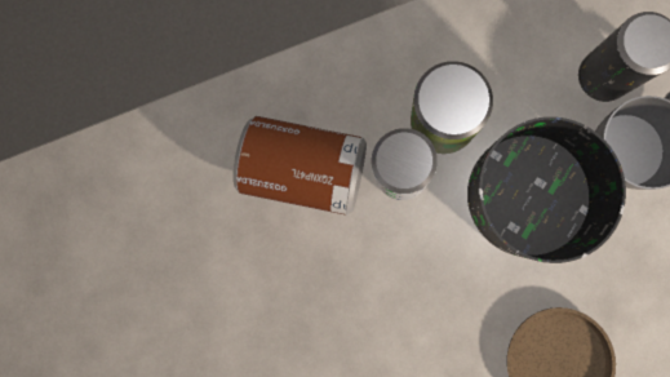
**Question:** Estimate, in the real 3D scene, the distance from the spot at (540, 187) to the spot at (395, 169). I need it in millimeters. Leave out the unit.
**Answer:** 192

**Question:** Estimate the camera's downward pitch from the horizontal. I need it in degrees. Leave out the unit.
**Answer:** 84

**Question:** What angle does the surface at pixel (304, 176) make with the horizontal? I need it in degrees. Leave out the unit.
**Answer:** 18

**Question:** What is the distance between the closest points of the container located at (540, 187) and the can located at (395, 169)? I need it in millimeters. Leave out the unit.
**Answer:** 38

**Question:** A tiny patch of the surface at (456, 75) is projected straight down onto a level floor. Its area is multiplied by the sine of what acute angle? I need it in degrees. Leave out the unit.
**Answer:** 90

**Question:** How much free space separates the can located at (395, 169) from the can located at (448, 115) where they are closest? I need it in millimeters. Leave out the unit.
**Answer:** 6

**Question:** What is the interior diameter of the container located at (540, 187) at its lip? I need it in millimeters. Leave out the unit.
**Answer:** 117

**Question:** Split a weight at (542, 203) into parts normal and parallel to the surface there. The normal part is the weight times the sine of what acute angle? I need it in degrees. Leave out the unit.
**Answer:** 90

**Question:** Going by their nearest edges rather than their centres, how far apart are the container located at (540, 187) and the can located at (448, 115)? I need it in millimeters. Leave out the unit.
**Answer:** 16

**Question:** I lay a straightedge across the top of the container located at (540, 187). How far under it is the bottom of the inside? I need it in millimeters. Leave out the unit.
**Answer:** 103

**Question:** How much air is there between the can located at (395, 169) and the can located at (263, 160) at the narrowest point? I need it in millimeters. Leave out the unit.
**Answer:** 12

